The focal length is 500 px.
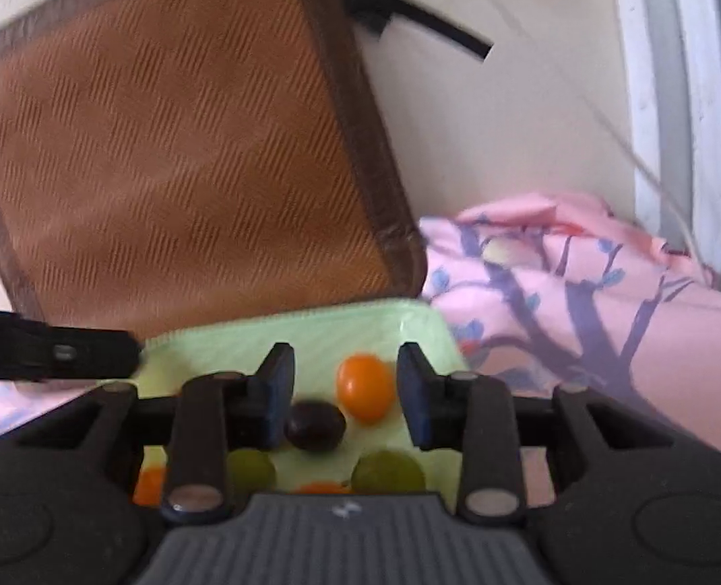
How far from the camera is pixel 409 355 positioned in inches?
4.86

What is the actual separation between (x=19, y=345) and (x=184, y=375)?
0.338 ft

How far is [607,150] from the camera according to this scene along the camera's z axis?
43.5cm

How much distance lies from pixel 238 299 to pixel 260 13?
0.758 ft

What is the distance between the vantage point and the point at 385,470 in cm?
17.8

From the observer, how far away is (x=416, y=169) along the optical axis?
41.8 centimetres

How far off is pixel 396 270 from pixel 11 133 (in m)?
0.35

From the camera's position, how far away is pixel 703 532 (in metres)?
0.05

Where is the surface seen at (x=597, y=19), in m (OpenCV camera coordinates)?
(0.229, -0.251, 0.386)

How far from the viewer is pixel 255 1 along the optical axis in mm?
332

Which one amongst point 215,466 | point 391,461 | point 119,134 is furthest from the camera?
point 119,134

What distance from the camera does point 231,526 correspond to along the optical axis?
0.05 meters

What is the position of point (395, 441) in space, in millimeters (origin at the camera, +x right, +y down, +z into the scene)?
(17, 72, 234)

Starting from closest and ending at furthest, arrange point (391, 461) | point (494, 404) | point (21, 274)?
point (494, 404), point (391, 461), point (21, 274)

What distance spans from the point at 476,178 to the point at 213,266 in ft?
0.78

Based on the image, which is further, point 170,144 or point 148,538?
point 170,144

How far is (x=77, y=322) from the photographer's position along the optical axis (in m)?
0.41

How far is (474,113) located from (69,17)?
0.36 metres

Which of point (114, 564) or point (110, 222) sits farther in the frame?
point (110, 222)

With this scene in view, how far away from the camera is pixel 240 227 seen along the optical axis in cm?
39.6

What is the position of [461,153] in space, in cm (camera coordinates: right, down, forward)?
(8.9, -12.0, 41.9)

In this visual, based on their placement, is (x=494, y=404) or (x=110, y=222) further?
(x=110, y=222)

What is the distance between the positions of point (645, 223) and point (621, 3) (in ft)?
0.72
